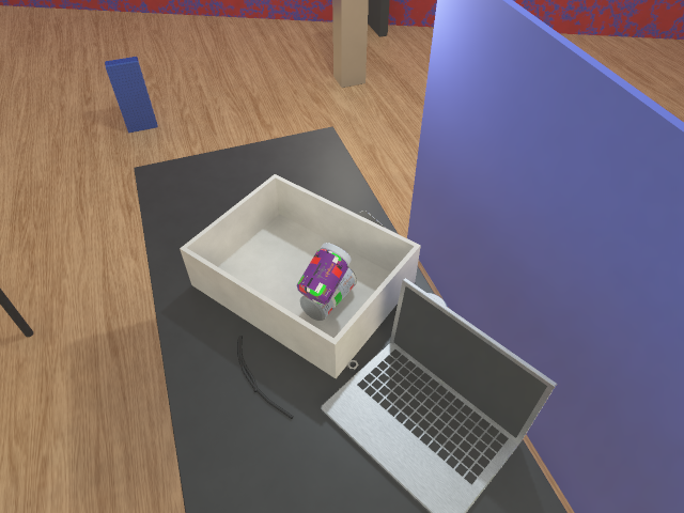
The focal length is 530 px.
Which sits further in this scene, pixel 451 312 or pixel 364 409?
pixel 364 409

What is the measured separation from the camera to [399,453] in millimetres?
915

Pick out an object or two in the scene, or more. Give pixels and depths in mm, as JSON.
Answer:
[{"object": "laptop", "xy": [439, 404], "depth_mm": 976}, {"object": "jar", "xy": [324, 274], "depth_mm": 1014}]

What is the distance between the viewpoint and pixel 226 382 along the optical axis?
102.2 cm

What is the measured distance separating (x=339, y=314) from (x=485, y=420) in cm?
35.9

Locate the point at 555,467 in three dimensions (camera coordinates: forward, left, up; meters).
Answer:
(1.474, -0.594, -0.588)

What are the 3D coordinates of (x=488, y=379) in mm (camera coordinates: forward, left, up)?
(903, -251, -210)

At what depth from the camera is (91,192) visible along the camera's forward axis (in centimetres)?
233.3

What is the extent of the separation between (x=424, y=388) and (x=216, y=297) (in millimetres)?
478

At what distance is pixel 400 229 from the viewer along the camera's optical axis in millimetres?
2175

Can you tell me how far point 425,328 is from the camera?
0.961 metres

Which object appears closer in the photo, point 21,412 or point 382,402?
point 382,402

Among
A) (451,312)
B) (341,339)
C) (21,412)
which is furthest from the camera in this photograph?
(21,412)

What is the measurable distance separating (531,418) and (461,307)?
93.7 centimetres

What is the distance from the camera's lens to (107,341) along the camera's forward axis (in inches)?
71.29

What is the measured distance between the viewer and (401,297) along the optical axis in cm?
97.1

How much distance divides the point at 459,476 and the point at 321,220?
0.626 m

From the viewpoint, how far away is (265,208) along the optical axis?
4.184ft
